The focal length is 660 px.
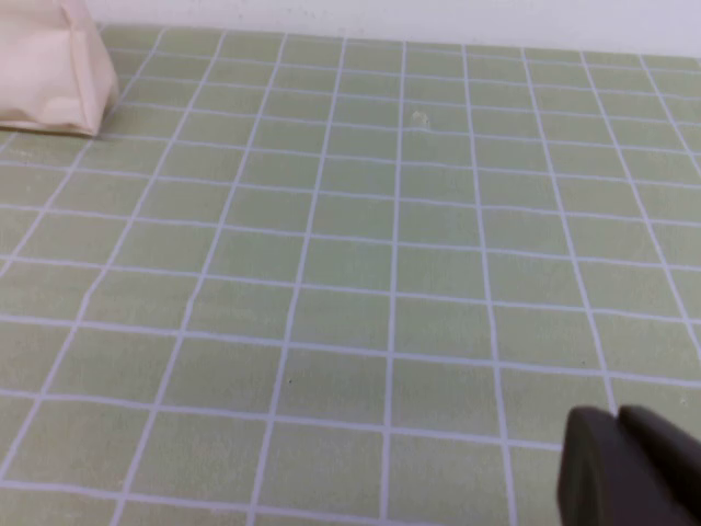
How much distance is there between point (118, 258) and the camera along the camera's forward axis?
305mm

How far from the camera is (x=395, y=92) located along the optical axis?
16.36 inches

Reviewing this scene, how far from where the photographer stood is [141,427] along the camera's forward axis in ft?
0.803

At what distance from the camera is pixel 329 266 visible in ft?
1.006

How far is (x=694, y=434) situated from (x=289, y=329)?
16.3cm

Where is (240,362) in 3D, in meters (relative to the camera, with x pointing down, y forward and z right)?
(0.037, 0.267, -0.041)

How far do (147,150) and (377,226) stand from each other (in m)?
0.136

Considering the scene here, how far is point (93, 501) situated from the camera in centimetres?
22.5

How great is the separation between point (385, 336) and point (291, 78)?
21.4 cm

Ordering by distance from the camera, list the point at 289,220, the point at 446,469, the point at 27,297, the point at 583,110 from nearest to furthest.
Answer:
the point at 446,469 → the point at 27,297 → the point at 289,220 → the point at 583,110

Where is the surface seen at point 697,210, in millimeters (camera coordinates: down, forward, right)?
(-31, 347, 185)

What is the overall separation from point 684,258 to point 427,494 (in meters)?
0.183

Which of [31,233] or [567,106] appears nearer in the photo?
[31,233]

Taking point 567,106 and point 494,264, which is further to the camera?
point 567,106

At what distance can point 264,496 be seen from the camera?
0.229 meters

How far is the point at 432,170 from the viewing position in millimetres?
361

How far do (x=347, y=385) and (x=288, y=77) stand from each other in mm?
236

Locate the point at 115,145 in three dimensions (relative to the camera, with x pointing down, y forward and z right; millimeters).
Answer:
(-69, 366, -124)

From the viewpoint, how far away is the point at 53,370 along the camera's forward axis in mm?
260

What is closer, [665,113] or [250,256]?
[250,256]

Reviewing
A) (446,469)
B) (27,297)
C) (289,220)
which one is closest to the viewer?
(446,469)

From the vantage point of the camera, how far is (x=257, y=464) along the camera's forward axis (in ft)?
0.778

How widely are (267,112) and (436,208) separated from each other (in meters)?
0.125
